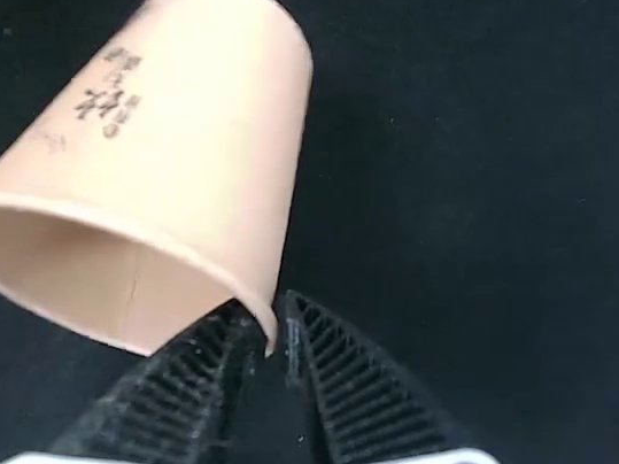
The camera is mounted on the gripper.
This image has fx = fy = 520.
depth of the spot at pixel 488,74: 10 inches.
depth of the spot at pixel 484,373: 10 inches.
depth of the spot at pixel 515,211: 10 inches.
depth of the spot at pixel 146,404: 4 inches.
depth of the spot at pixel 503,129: 10 inches.
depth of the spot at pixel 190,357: 4 inches.
